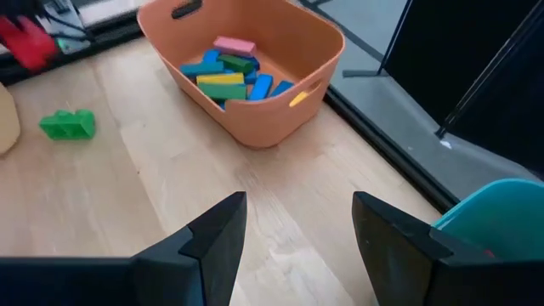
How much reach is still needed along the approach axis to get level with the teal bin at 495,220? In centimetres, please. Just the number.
13.4
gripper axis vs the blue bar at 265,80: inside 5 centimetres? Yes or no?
yes
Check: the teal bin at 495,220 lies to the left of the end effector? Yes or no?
no
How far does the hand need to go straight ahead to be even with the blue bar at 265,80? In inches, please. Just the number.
14.6
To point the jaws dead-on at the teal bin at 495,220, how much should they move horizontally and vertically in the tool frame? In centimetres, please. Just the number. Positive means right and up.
[20.8, -10.0]
